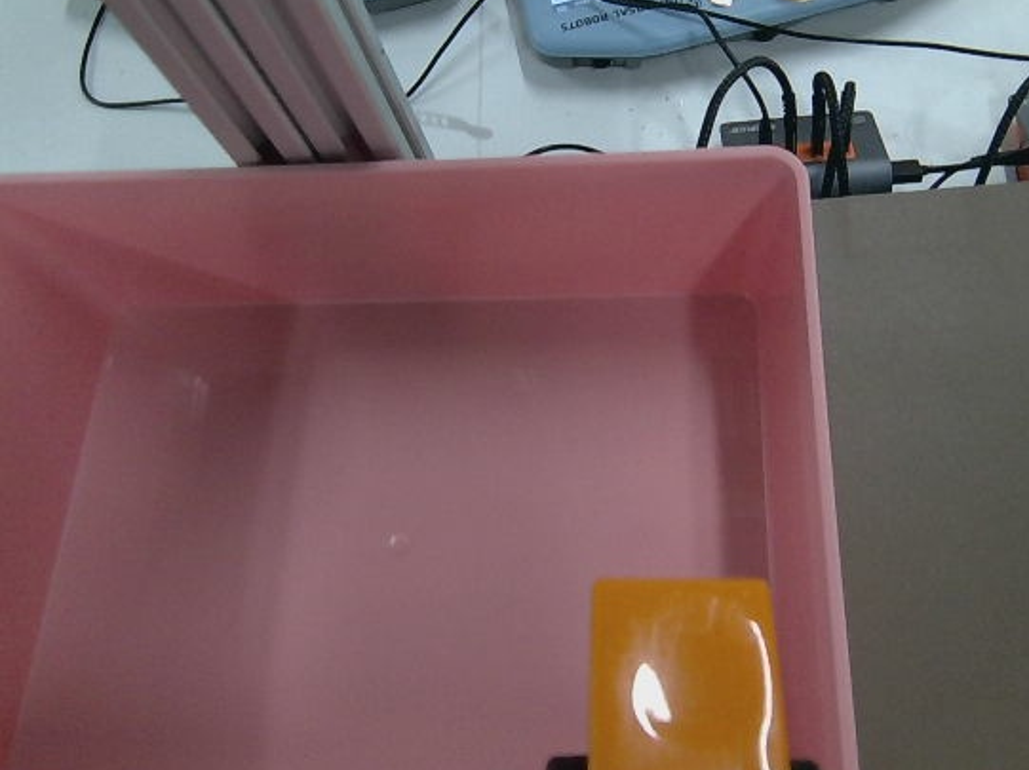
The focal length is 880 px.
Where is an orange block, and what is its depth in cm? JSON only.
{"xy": [687, 713], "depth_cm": 11.9}
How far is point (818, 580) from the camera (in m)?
0.264
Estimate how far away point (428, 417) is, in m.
0.386
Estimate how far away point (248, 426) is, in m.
0.392
